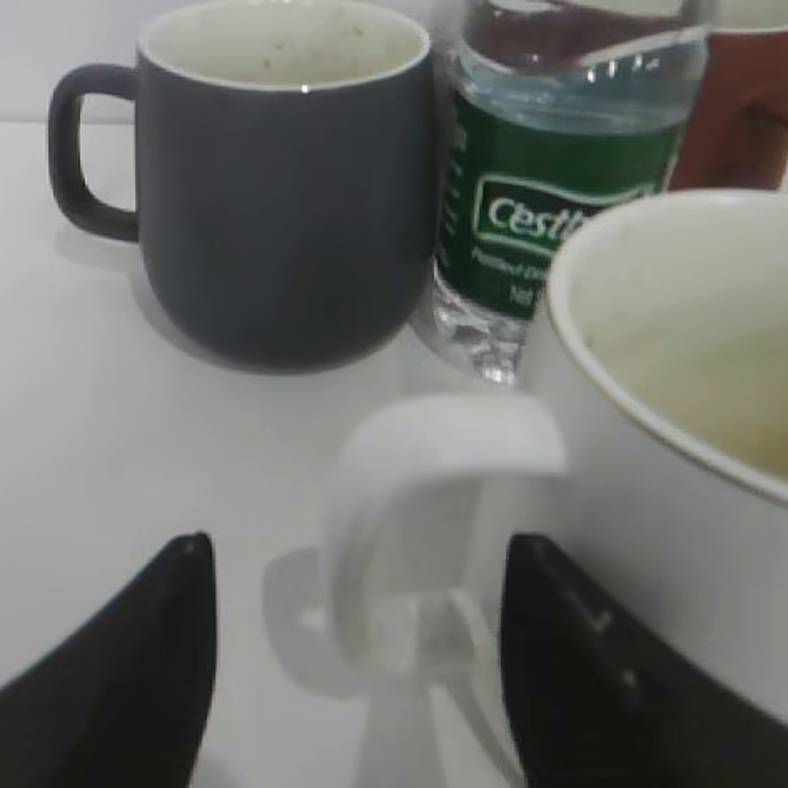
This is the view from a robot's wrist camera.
State whether the green label at column 526, row 187 appears left or right of the gripper.
1) right
2) left
Answer:
1
gap between jaw tips and the cup at column 752, row 107?
1) 12 centimetres
2) 7 centimetres
3) 20 centimetres
4) 35 centimetres
Answer:
3
Move the jaws to point at the dark grey mug at column 281, row 224: how far each way?
1) 2 centimetres left / 3 centimetres down
2) 2 centimetres left / 3 centimetres up
Answer:
2
Please report the up or down distance, in the wrist camera image, between the gripper's pointing line and the green label at column 526, row 187.
1) 4 centimetres up
2) 4 centimetres down
Answer:
1
With 7 centimetres more along my pointing direction, would I still be short of the green label at column 526, row 187?
1) Yes
2) No
Answer:
1
